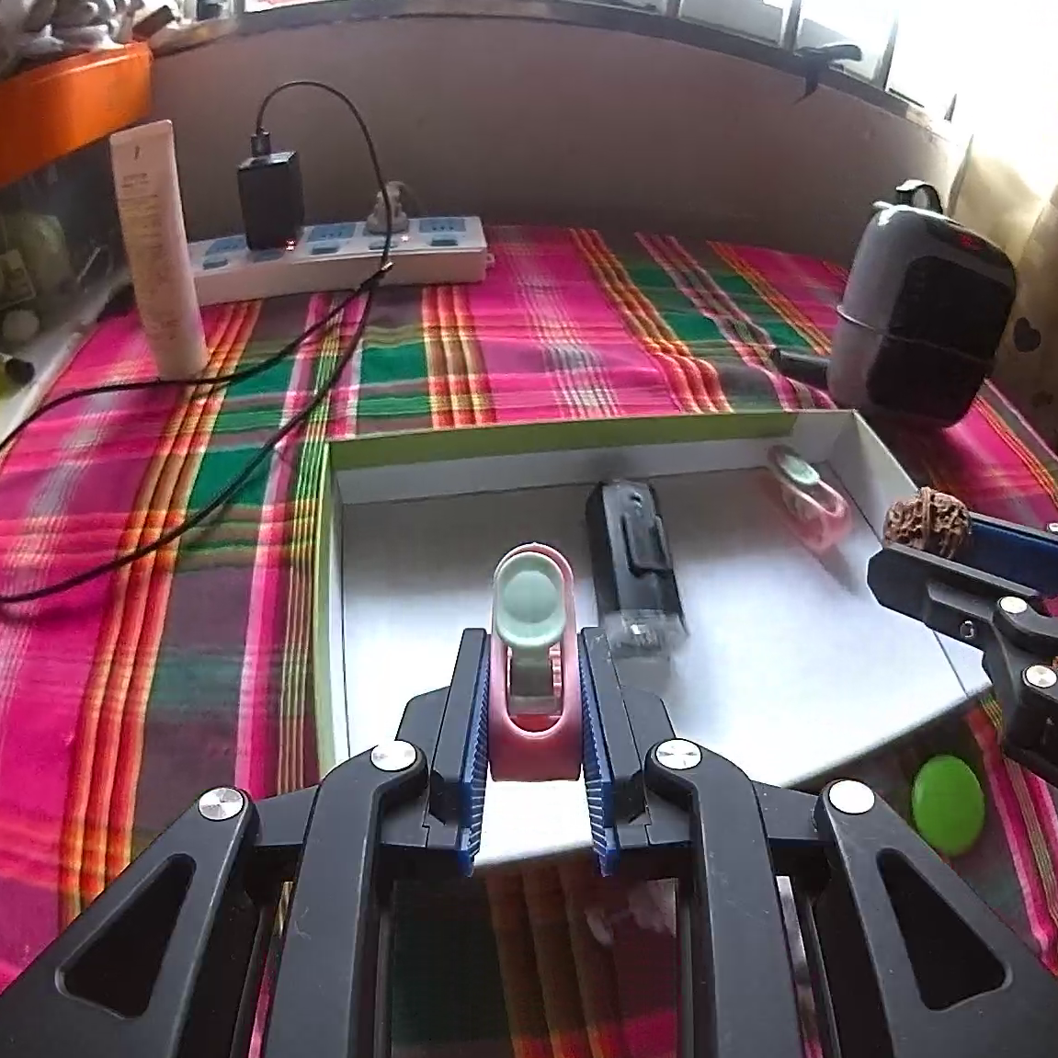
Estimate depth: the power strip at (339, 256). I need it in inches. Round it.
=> 13 inches
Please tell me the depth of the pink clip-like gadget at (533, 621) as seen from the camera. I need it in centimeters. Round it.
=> 11 centimeters
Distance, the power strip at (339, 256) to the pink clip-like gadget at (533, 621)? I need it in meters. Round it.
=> 0.32 meters
